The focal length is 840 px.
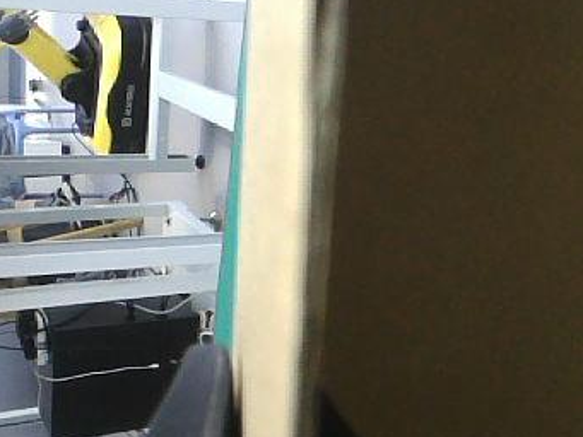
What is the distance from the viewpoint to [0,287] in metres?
1.81

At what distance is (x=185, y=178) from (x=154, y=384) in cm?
81.7

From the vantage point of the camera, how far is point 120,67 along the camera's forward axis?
10.123 ft

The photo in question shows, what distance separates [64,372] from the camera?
90.02 inches

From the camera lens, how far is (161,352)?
7.973ft

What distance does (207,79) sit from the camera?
2695mm

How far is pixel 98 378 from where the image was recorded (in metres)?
2.35

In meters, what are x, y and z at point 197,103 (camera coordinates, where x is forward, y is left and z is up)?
(2.589, 0.291, 0.358)

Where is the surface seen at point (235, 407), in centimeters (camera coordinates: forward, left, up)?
(10.1, 0.7, -2.2)

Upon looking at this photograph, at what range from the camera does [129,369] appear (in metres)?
2.39

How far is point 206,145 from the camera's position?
2.81 m

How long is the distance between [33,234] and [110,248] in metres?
1.21

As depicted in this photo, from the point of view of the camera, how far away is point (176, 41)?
2.92 metres

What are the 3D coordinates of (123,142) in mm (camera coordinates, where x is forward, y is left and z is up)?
(3230, 649, 295)

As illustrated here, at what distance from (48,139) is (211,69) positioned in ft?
4.30
